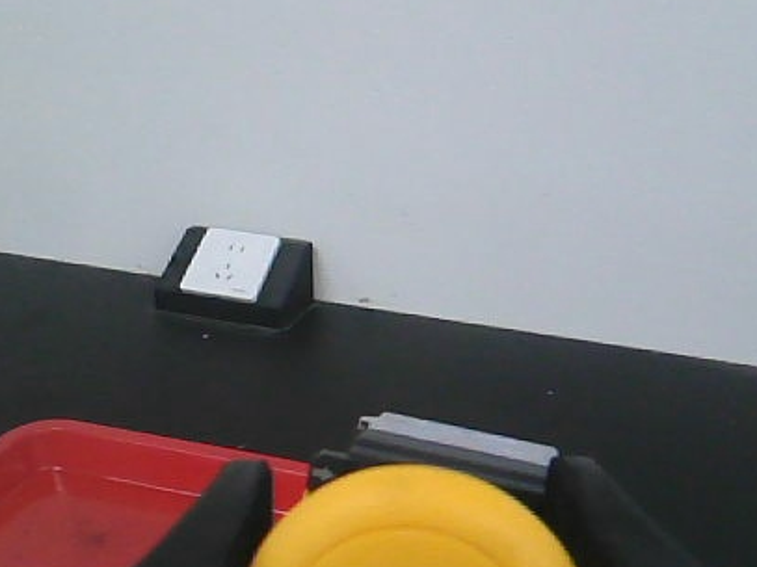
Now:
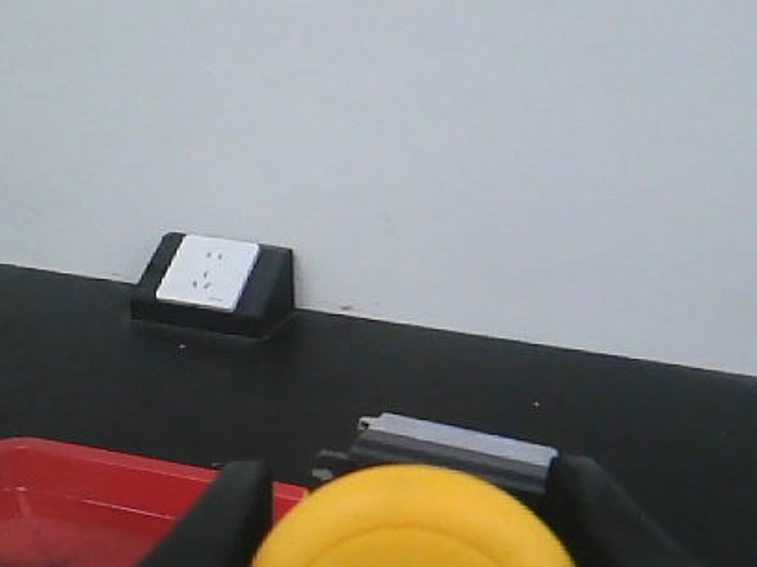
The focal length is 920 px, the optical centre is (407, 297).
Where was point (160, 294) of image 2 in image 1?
[184, 286]
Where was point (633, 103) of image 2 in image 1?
[639, 102]
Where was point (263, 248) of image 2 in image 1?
[283, 241]
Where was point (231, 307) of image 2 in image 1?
[253, 298]
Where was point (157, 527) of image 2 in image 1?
[184, 504]
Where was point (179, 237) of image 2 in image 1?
[201, 230]
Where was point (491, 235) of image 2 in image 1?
[502, 229]
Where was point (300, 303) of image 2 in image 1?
[319, 295]
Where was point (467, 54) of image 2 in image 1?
[479, 55]
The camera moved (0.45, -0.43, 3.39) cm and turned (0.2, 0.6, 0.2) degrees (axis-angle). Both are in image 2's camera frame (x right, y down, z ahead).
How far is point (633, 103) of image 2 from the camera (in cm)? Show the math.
Same point in image 1: (639, 102)
Lens distortion: small
With the camera's turn undone = (639, 102) rotated by (-0.2, -0.6, -0.2) degrees = (628, 105)
Shift in x = 628 - 633 = -5 px, too small to triangulate
Estimated depth ~ 82.5 cm
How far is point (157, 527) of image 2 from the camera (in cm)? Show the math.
Same point in image 1: (184, 504)
Lens distortion: small
With the camera's turn undone = (184, 504) rotated by (-0.2, -0.6, -0.2) degrees = (174, 509)
Shift in y = 509 - 527 = -18 px
Pixels from centre = 509 - 297 = 212 px
Depth = (focal length * move down - pixels from centre * move ahead) / shift = (920 * (-0.43) - 212 * 3.39) / (-18) = (-395.6 - 718.68) / (-18) = -1114.28 / (-18) = 61.9 cm
